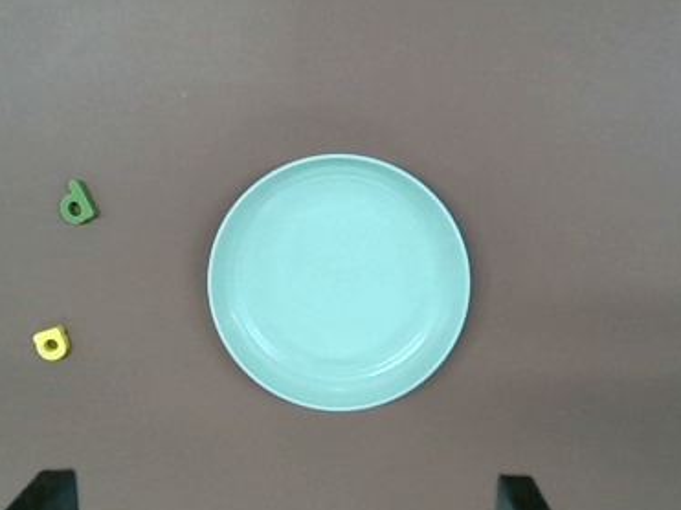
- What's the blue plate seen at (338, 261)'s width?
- 0.198 m.
